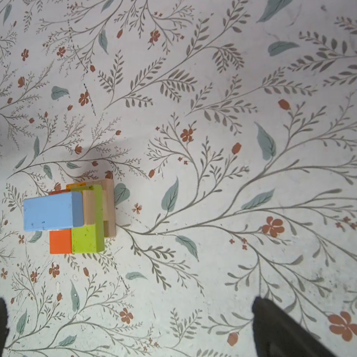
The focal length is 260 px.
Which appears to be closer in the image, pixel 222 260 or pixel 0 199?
pixel 222 260

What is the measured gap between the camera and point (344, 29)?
22.8 cm

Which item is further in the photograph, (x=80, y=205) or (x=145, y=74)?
(x=145, y=74)

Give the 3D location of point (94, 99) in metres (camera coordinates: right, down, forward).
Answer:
(-0.104, -0.090, 0.298)

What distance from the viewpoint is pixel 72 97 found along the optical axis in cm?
30.9

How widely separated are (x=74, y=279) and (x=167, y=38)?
0.27 meters

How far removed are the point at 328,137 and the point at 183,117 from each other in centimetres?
12.0

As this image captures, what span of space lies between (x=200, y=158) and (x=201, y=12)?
0.14m

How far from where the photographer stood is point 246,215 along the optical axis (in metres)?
0.24

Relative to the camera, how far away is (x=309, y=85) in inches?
9.15

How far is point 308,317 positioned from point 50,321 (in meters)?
0.27

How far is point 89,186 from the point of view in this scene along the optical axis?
0.24m

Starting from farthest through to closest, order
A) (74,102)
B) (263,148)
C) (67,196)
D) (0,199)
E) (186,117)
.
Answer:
(0,199) → (74,102) → (186,117) → (263,148) → (67,196)

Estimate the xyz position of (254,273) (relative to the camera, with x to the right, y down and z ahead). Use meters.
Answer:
(0.061, 0.074, 0.233)

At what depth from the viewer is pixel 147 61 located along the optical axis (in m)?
0.28

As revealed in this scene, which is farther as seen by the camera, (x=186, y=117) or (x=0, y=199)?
(x=0, y=199)

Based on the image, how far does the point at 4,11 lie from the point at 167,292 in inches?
18.39

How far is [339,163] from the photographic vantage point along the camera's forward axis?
22.2 cm

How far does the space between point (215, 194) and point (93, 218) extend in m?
0.12

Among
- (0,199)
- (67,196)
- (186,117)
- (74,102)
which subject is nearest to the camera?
(67,196)

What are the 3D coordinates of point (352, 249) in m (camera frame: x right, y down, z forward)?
(0.123, 0.048, 0.216)

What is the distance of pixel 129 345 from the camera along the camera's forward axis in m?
0.26

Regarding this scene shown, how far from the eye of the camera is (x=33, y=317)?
0.30 m
